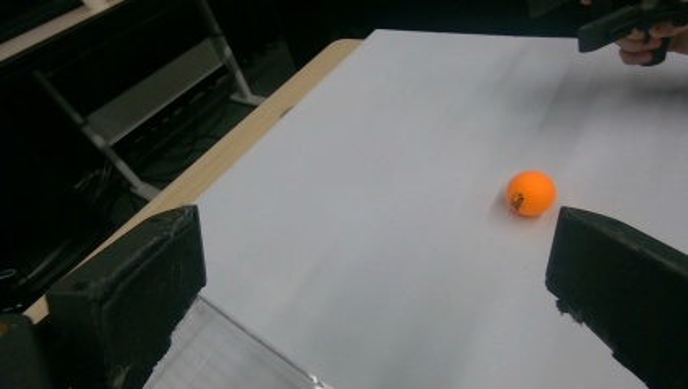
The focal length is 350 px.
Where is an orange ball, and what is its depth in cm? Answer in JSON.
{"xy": [531, 190], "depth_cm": 30.2}
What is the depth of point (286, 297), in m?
0.327
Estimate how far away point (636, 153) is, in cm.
34.6
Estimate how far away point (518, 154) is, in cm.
38.0
